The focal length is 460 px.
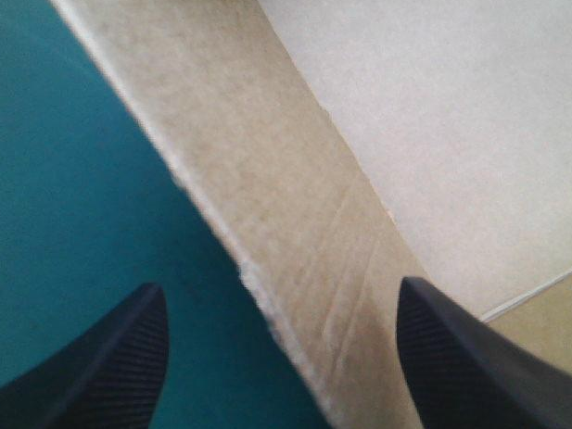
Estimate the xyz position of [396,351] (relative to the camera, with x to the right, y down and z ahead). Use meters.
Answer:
(0.031, 0.038, 0.131)

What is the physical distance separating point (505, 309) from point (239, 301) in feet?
0.398

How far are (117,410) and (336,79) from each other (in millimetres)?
149

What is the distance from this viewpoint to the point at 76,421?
0.231 feet

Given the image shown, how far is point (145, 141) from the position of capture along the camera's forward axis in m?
0.202

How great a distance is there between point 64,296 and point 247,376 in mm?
97

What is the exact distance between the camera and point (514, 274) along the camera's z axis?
210 mm

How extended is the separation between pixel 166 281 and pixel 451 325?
0.512ft

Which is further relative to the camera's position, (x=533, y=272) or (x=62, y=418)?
(x=533, y=272)

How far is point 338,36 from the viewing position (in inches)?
7.32

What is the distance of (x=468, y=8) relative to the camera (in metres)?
0.181

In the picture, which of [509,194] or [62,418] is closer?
[62,418]

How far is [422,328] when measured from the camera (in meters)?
0.102

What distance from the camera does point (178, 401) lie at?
0.236 meters

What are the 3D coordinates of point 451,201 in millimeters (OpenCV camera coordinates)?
(72, -6, 202)

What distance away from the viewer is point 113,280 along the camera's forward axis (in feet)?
0.723

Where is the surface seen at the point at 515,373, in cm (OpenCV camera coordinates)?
(3.7, 2.5, 7.6)

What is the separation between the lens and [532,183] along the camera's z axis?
198mm

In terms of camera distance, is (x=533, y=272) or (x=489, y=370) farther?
(x=533, y=272)

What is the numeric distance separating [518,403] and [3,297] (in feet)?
0.760

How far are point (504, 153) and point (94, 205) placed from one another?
7.18 inches
